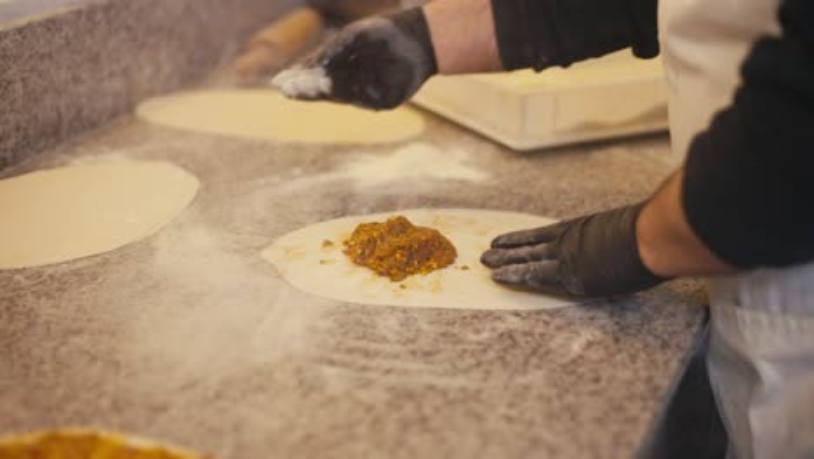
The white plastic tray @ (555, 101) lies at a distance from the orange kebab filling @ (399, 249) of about 1.4 ft.
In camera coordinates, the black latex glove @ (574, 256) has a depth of 3.9 ft.
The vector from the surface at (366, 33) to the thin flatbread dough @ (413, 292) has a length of 1.1 ft.
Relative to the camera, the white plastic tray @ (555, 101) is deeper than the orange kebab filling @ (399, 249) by 1.0 ft.
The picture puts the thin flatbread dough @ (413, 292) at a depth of 4.0 ft.
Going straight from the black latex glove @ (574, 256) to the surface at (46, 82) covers 2.6 ft.
